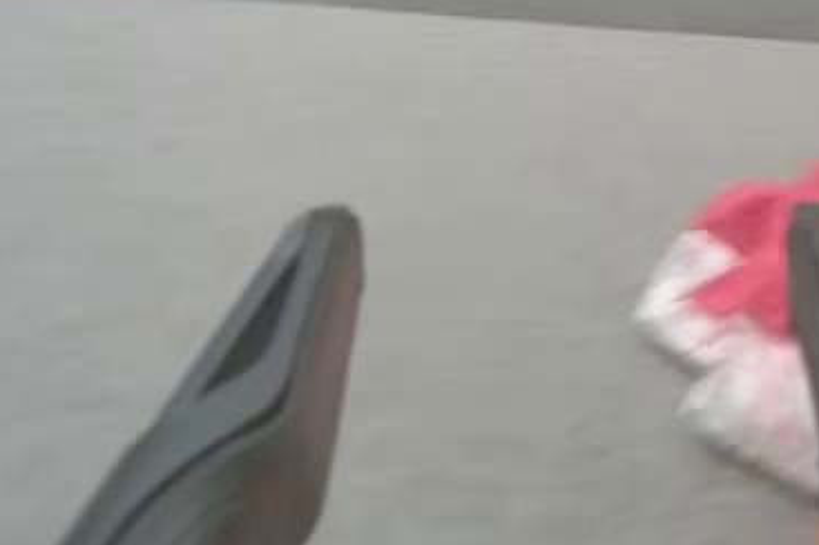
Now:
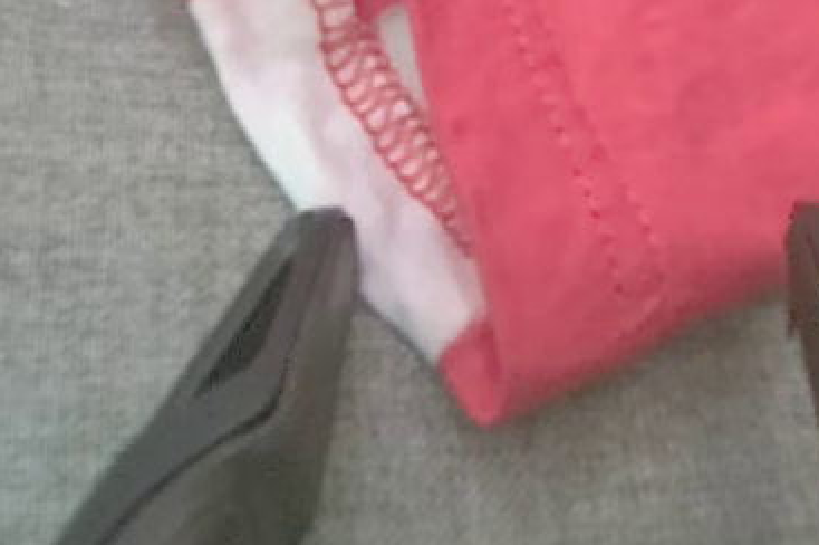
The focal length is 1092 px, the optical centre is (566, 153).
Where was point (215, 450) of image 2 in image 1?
on the gripper
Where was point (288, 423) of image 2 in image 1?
on the gripper
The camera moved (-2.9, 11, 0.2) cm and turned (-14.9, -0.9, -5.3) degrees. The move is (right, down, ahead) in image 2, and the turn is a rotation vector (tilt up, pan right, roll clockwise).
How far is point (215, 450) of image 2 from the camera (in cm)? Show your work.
Match in image 1: it moves with the camera, so can't triangulate
Estimated depth ~ 7.7 cm
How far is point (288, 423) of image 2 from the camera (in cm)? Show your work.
Match in image 1: it moves with the camera, so can't triangulate
Estimated depth ~ 8.1 cm
